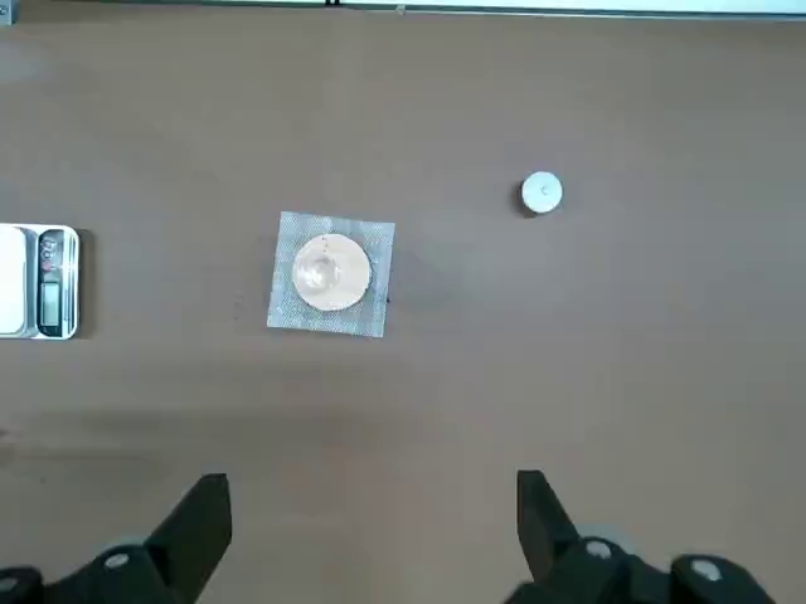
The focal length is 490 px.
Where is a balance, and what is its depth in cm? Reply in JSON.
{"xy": [38, 252], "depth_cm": 62.7}
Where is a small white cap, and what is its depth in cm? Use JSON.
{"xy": [542, 189], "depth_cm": 62.8}
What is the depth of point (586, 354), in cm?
66.3
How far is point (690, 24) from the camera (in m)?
0.66
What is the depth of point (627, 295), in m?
0.66
